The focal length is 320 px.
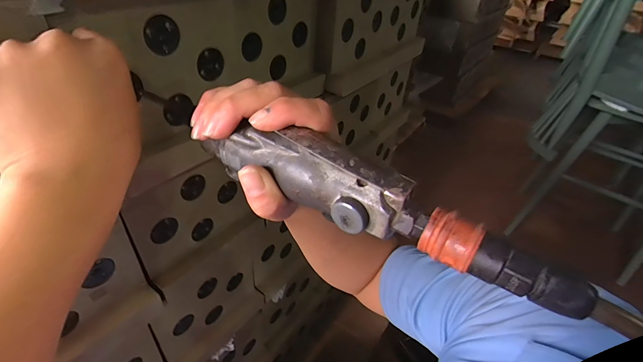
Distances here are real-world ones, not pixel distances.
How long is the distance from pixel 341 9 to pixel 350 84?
0.133 metres

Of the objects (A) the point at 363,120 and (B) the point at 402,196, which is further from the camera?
(A) the point at 363,120

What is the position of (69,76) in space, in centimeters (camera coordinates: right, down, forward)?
(-14.5, -6.0, 18.5)

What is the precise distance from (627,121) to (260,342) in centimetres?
116.8

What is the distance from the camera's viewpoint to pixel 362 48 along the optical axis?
1.971 ft

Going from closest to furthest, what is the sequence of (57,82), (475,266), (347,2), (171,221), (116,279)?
(475,266) < (57,82) < (116,279) < (171,221) < (347,2)

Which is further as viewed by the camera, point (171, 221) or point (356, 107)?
point (356, 107)

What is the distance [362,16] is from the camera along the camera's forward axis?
21.87 inches

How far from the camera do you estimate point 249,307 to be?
0.602 meters

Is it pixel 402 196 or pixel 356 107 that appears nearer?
pixel 402 196

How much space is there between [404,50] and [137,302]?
2.298ft

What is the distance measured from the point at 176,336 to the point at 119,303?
0.149 meters

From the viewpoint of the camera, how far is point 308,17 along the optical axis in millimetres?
503

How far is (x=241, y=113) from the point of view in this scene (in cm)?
20.4

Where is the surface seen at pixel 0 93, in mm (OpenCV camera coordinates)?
(-172, -47, 173)

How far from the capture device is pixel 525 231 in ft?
4.856

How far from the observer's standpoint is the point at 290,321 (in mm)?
770

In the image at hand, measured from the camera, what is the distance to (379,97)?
0.740 m

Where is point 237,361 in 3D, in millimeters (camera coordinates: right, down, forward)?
(-167, 359, 638)

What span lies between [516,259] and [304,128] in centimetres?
13.4

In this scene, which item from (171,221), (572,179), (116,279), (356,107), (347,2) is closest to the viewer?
(116,279)

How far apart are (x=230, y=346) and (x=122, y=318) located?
0.234 meters

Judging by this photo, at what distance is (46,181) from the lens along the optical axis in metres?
0.173
